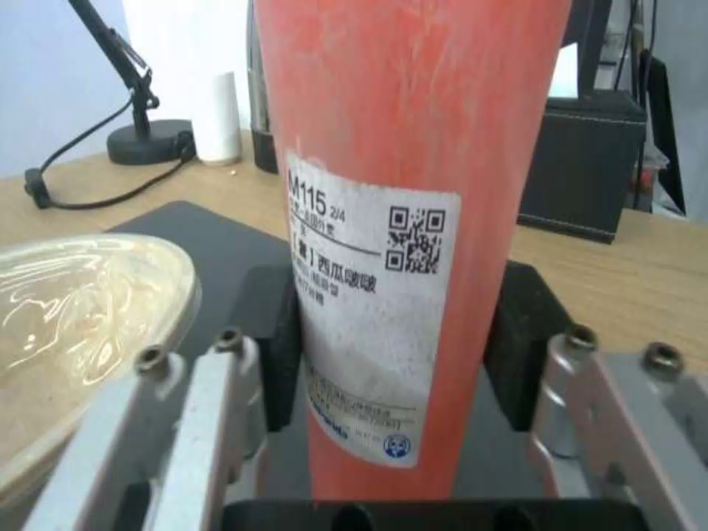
Looking at this photo, what's the depth of pixel column 689, row 254? Answer in centimeters. Digits only. 34.3
Less than 60 cm between the lens and pixel column 91, row 98? (yes/no) No.
how far away is pixel column 589, row 226 from the camera in this shot
Answer in centimeters. Digits only. 36.1
Q: distance between pixel column 689, row 254 and pixel column 70, row 332? Answer in centimeters. Digits only. 50.0
Which is nearer to the camera, would you say: pixel column 70, row 332 or pixel column 573, row 172? pixel column 70, row 332
